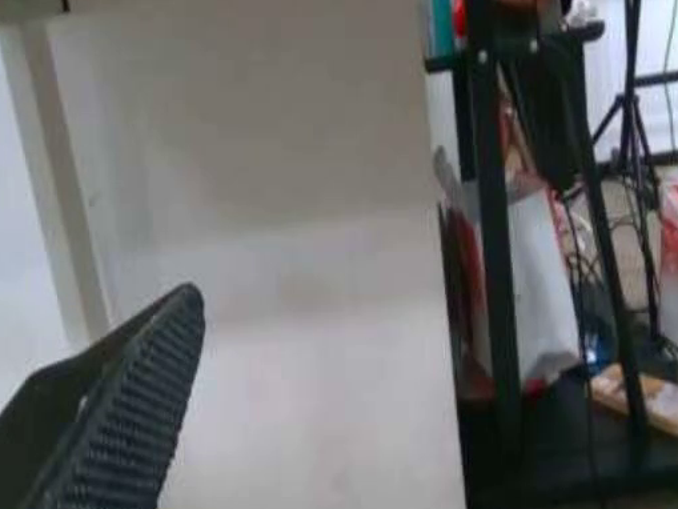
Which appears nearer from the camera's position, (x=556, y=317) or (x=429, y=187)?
(x=429, y=187)

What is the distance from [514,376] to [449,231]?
24.0 cm

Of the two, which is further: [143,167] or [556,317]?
[556,317]

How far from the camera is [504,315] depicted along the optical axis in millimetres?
1004

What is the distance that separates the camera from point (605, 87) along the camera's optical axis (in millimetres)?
2781

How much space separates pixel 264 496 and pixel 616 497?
539mm

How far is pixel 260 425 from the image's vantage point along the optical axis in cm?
94.1

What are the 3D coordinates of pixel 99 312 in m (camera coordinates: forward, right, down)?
(0.836, -0.292, 0.054)

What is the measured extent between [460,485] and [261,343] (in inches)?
12.76

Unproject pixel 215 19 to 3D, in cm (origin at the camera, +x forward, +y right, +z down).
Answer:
(83.0, -15.2, -22.1)

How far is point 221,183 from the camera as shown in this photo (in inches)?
34.36

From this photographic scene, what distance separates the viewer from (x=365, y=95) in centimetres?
83.3

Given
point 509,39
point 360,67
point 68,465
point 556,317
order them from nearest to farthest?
point 68,465 < point 360,67 < point 509,39 < point 556,317

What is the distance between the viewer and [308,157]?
0.856 metres

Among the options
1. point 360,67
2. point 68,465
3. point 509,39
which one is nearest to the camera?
point 68,465

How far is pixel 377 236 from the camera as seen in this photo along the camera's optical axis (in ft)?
2.851

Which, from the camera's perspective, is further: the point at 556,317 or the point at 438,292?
the point at 556,317

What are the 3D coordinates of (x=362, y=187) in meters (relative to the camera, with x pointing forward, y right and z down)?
(0.857, 0.035, -0.066)

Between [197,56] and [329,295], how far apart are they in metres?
0.289

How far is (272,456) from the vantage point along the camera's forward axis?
0.949 meters

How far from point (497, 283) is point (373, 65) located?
0.341 m

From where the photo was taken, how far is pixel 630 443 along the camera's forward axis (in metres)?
1.026

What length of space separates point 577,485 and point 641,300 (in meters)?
0.747
